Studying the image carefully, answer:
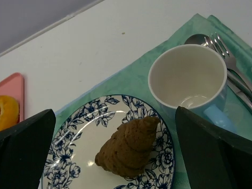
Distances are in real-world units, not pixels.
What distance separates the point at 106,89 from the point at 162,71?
0.155m

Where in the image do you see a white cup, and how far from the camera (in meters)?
[187, 76], 0.278 meters

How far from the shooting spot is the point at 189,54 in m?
0.249

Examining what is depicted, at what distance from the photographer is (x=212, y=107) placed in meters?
0.207

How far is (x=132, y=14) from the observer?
1.569ft

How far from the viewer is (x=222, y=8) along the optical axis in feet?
1.234

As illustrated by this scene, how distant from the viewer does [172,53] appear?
248 millimetres

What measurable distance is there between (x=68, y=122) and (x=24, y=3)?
408 mm

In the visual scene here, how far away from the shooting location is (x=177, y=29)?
0.398 metres

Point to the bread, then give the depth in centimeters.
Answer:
(129, 145), 24.6 centimeters

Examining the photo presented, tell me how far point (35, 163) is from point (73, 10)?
580mm

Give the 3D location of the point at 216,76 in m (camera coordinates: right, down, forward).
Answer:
(0.103, -0.021, 0.243)

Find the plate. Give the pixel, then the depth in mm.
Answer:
(76, 141), 359 mm

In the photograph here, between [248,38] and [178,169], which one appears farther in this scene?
[248,38]

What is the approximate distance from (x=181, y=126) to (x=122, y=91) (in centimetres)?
24.2

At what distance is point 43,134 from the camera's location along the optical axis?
12.8cm

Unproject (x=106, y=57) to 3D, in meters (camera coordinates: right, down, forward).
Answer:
(-0.042, -0.079, 0.444)

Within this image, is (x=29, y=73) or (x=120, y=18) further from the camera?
(x=29, y=73)

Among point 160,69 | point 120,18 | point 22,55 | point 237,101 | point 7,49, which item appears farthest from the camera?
point 7,49

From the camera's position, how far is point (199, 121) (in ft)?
0.363
